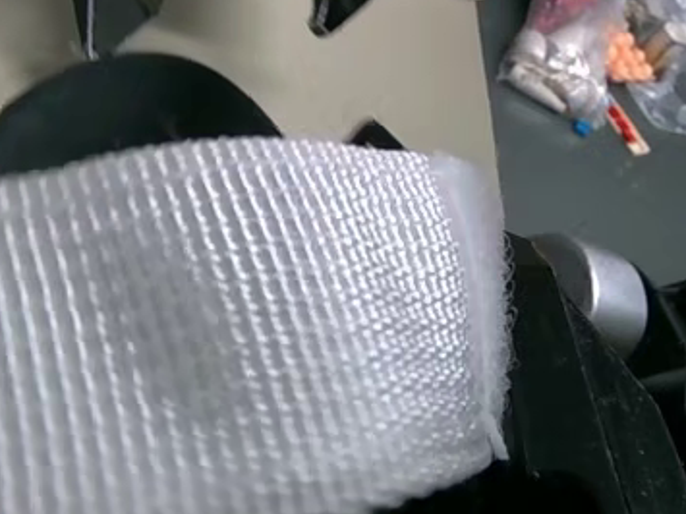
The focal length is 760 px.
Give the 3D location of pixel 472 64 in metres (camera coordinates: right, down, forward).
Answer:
(0.051, -0.076, 0.292)

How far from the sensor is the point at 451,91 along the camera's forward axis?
27.8 centimetres

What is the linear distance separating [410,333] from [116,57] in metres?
0.166

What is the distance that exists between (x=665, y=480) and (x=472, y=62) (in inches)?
9.91

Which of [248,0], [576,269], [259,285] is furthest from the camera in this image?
[576,269]

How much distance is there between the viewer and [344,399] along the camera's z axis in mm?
56

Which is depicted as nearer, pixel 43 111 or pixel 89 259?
pixel 89 259

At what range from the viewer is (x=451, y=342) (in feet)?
0.201

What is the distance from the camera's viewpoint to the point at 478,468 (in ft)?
0.205

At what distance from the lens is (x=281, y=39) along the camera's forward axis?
25.4 cm

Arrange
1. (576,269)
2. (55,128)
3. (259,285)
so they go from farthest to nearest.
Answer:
(576,269)
(55,128)
(259,285)

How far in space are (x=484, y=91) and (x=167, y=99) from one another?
5.28 inches

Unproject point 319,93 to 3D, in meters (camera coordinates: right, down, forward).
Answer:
(-0.008, -0.054, 0.248)

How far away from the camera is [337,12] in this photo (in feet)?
0.544

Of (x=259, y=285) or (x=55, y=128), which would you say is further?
(x=55, y=128)

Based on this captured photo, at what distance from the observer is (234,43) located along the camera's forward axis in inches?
9.57

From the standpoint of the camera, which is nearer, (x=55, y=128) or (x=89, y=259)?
(x=89, y=259)

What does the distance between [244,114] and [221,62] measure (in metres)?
0.035

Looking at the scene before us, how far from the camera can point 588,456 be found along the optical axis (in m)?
0.060

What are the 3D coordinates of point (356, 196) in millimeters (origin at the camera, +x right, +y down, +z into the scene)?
(1, -5, 60)

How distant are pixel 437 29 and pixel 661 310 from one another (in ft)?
0.693

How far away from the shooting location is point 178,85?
0.669ft

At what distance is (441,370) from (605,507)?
0.016 metres
